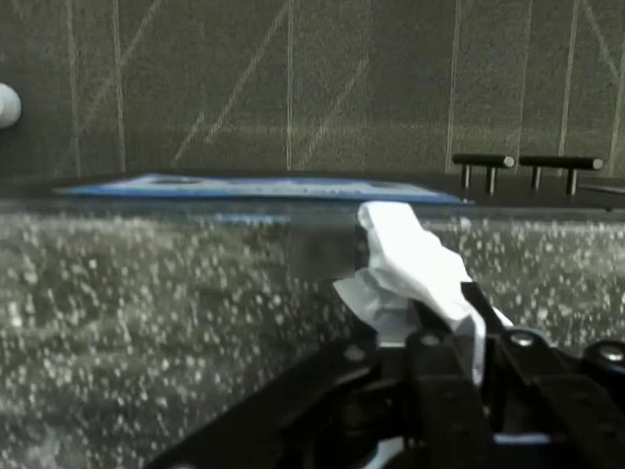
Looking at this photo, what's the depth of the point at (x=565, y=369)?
The depth is 11.2 centimetres.
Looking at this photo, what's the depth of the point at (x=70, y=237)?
The depth is 18.0 centimetres.
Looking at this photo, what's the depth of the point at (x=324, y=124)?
The depth is 101.7 centimetres.
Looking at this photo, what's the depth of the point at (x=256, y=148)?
The depth is 102.1 centimetres.
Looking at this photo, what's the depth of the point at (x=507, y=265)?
The depth is 18.4 centimetres.
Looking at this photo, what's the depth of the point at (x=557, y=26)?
The depth is 99.8 centimetres.
